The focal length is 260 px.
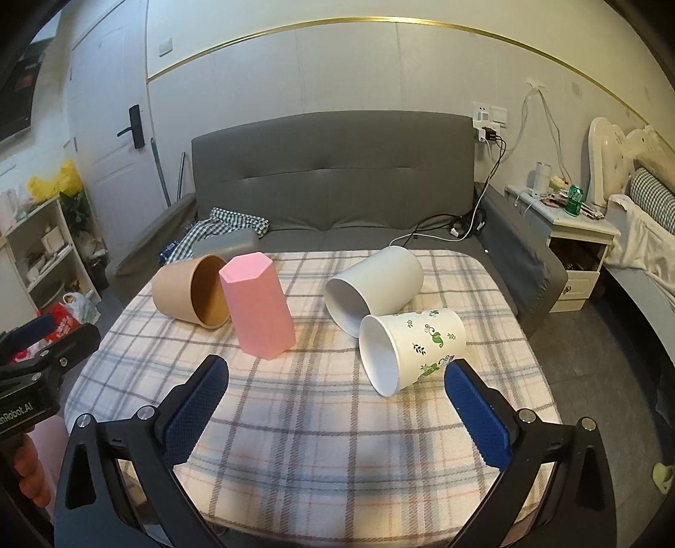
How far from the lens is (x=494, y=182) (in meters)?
0.953

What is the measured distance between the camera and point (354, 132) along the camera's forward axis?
814 mm

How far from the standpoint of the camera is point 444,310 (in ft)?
0.736

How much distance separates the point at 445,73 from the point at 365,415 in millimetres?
1139

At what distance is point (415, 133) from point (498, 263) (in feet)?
1.738

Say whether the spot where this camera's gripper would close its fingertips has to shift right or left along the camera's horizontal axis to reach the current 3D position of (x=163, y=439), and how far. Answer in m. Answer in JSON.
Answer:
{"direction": "left", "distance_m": 0.051}

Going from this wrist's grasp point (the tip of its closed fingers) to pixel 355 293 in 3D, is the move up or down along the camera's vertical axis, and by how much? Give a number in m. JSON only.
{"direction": "up", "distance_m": 0.025}

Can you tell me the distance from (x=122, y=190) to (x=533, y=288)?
201.3 centimetres

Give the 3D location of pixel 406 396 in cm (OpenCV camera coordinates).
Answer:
(6.2, 10.2, 21.4)

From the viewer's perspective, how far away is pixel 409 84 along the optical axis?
764 millimetres

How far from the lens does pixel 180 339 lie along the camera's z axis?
0.283 metres

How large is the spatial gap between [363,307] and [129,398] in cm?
30.4

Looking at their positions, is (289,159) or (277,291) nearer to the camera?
(277,291)

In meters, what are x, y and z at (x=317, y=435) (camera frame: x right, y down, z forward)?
(-0.016, 0.126, 0.189)

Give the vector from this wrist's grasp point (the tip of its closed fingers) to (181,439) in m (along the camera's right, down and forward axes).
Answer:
(-0.050, 0.012, -0.070)

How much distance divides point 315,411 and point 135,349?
0.261 meters

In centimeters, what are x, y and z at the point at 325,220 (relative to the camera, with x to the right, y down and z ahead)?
(-4.6, -24.0, 97.9)

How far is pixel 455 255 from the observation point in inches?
15.76

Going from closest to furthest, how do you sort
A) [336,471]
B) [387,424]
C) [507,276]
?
1. [336,471]
2. [387,424]
3. [507,276]

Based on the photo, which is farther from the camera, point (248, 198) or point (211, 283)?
point (248, 198)

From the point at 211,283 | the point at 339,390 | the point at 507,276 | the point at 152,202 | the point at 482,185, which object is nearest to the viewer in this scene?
the point at 339,390

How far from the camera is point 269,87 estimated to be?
812 mm

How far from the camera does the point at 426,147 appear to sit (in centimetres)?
80.6

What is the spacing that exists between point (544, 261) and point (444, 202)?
480 mm

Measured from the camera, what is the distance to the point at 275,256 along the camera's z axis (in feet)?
1.415

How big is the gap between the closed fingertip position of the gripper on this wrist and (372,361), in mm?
123

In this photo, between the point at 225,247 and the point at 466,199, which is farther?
the point at 466,199
